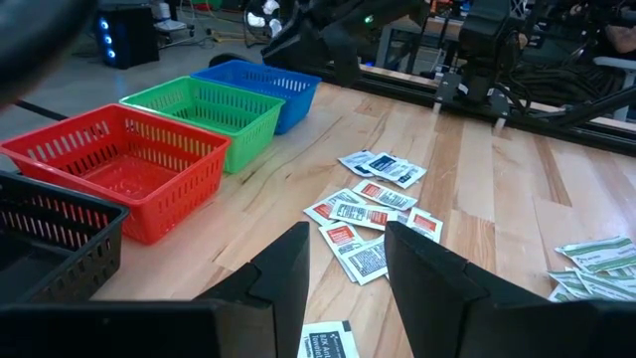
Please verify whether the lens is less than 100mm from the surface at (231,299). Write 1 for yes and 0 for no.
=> 1
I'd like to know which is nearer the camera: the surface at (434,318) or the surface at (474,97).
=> The surface at (434,318)
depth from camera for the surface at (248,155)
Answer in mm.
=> 364mm
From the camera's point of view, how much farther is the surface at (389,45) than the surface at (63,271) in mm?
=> 1534mm
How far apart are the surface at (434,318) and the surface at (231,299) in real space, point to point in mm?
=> 45mm
